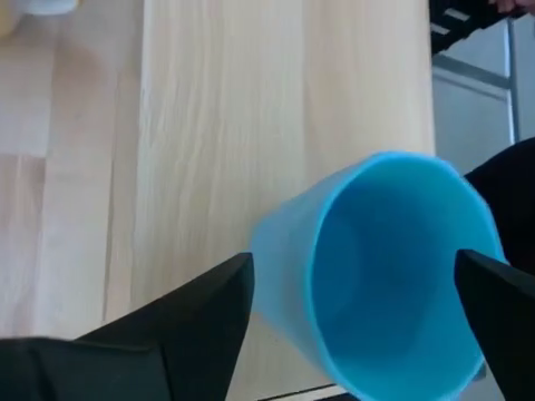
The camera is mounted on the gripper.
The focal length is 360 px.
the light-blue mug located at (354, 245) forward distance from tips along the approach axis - 0.109 metres.
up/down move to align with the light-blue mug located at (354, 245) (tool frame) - Down by 0.047 metres.
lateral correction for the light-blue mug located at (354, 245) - Right.
